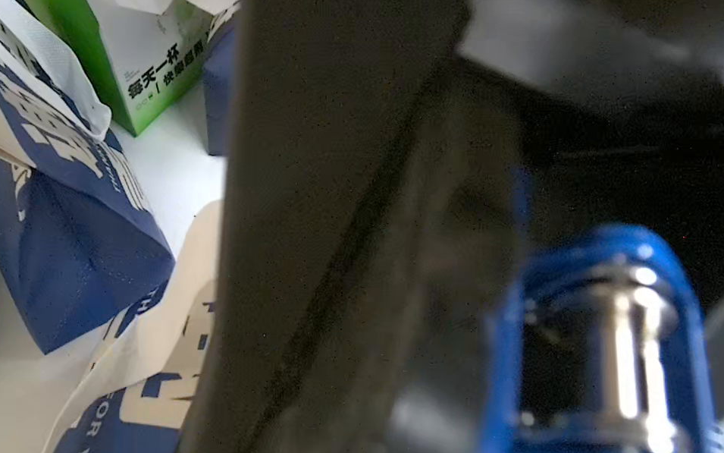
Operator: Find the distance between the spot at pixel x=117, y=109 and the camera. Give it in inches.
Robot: 16.6 inches.
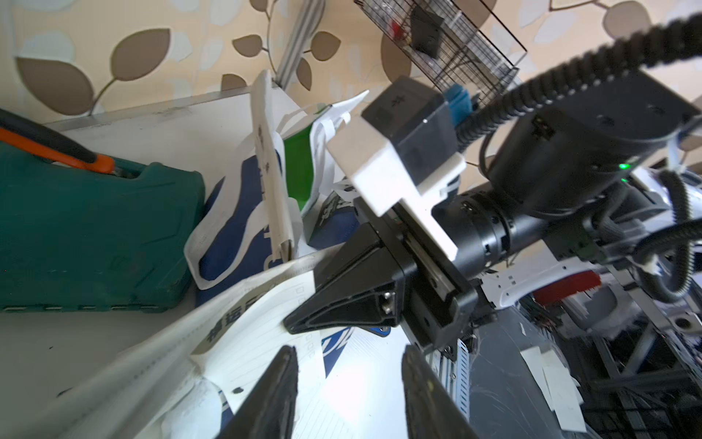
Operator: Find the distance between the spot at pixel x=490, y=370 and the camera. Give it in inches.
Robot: 24.1 inches.
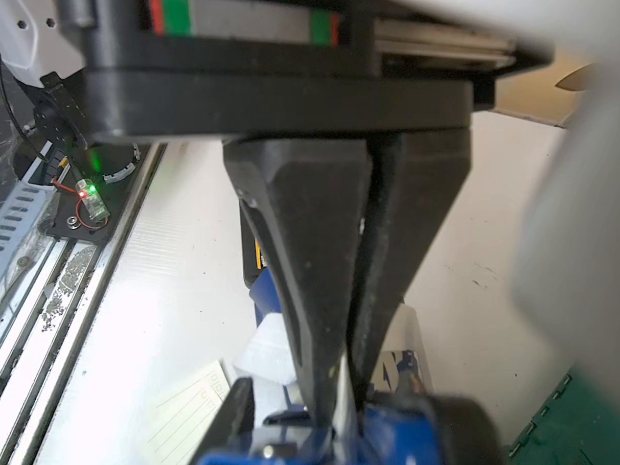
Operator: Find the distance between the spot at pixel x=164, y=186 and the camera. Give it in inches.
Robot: 17.3 inches.
